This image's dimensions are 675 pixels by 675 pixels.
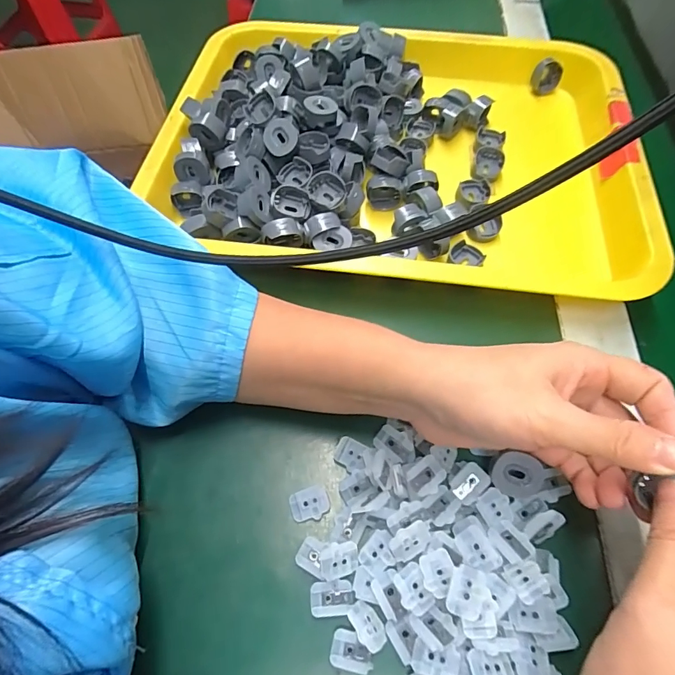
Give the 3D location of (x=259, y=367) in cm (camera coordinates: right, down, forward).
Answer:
(-4.1, 1.6, 22.7)

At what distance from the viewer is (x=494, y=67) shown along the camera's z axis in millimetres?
419

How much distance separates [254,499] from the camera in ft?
0.81

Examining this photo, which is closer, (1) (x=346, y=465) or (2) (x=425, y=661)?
(2) (x=425, y=661)

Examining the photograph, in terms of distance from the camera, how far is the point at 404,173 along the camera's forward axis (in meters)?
0.34

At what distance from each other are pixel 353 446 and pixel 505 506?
8.9 cm

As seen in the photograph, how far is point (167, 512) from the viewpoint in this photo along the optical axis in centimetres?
24.5

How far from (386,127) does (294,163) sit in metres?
0.10

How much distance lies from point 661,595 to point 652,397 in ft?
0.28

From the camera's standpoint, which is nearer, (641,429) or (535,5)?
(641,429)

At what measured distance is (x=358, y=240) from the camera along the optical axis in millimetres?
331

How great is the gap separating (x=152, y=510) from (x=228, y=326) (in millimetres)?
116

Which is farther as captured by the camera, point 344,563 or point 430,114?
point 430,114

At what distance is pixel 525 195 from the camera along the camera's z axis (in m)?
0.15

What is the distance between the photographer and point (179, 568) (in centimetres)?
23.1

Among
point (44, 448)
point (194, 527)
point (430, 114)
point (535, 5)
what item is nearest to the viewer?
point (44, 448)

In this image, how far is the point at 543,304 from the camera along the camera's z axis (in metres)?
0.31

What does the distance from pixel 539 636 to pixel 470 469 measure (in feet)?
0.26

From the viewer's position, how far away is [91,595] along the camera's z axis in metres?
0.16

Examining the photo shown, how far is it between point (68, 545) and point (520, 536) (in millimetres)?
210

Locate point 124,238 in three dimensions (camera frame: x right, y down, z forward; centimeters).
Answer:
(-10.3, -4.8, 20.9)

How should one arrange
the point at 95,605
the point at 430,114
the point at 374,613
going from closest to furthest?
1. the point at 95,605
2. the point at 374,613
3. the point at 430,114

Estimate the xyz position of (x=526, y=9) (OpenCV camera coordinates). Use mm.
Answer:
(227, -392, 513)
